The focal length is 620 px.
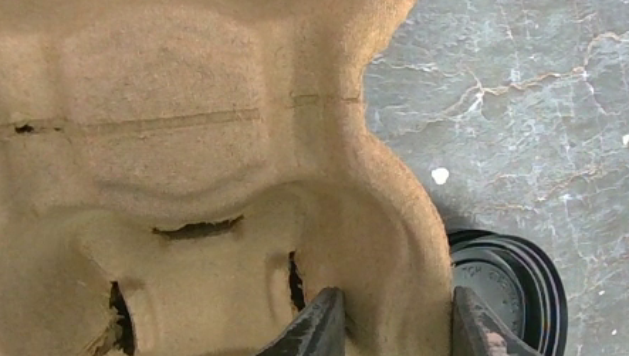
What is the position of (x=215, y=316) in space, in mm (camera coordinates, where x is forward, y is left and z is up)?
(167, 26, -37)

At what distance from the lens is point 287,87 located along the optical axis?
0.130 metres

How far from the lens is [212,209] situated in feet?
0.430

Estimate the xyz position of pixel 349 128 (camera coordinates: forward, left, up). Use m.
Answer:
(0.130, -0.008, 0.010)

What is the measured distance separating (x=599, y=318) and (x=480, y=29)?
15.3cm

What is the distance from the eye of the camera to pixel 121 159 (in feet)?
0.417

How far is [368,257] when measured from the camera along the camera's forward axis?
142 mm

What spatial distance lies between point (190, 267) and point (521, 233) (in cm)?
14.5

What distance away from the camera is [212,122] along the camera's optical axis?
128 mm

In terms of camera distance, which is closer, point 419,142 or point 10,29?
point 10,29

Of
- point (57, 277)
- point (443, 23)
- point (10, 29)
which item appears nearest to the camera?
point (10, 29)

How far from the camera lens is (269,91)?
5.10 inches

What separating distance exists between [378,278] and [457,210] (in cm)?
10.7

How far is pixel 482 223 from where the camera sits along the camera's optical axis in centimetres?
24.2

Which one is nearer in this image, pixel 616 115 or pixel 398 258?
pixel 398 258

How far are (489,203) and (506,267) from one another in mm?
27

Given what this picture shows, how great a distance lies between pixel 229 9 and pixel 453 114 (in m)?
0.122

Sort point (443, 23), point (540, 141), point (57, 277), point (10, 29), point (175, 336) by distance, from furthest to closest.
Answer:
point (540, 141), point (443, 23), point (175, 336), point (57, 277), point (10, 29)

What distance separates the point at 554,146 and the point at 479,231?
0.184 ft

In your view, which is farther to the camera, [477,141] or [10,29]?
[477,141]

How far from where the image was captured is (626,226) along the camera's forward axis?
0.271 metres

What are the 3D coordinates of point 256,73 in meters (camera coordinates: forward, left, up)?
(0.128, 0.011, 0.021)

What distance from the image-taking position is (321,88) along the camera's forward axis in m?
0.129
